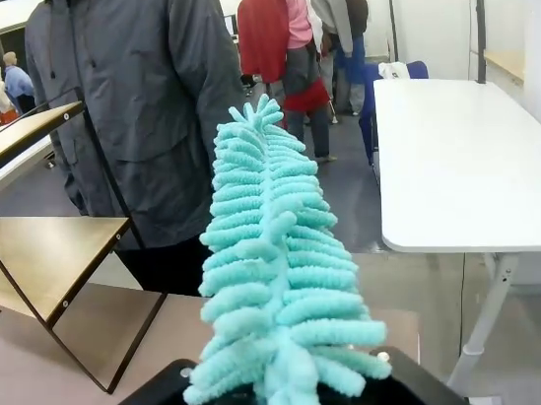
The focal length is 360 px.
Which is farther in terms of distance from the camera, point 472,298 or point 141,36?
point 472,298

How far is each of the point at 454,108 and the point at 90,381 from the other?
4.119 feet

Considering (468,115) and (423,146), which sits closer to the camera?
(423,146)

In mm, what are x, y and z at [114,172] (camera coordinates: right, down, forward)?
(-304, -60, 648)

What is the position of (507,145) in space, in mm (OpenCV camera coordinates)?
(650, -163, 814)

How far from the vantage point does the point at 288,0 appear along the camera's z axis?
1967 millimetres

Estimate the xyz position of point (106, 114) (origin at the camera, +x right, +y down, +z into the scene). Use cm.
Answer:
(-30.0, -16.4, 59.3)

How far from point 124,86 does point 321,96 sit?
1.877 m

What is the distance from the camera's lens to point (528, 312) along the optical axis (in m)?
1.168

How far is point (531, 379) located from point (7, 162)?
1.542 meters

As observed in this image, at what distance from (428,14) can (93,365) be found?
11.856 ft

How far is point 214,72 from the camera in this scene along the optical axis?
1.895ft

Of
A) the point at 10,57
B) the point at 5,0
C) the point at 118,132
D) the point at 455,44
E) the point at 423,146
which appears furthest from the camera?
the point at 5,0

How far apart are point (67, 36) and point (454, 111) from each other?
112.6cm

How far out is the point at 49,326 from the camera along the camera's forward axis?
12.92 inches

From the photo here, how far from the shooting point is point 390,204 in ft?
2.218

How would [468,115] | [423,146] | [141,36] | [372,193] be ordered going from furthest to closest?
[372,193] → [468,115] → [423,146] → [141,36]

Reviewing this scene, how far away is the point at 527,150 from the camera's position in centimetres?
77.9

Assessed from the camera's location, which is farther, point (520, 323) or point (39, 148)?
point (39, 148)

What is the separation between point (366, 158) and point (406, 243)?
206.5 centimetres

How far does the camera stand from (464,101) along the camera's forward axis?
1142mm

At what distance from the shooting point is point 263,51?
81.29 inches

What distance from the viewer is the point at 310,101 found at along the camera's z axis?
2.272 meters
